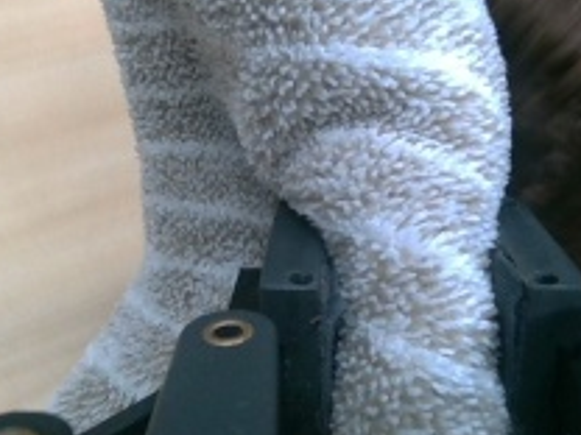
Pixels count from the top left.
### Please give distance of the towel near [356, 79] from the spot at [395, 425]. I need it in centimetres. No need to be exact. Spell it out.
five centimetres

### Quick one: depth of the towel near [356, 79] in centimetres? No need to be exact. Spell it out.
nine centimetres

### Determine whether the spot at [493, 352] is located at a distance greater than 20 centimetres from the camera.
no

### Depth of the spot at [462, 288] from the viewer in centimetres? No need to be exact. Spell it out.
eight centimetres

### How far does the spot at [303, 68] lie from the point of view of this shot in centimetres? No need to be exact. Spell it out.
nine centimetres

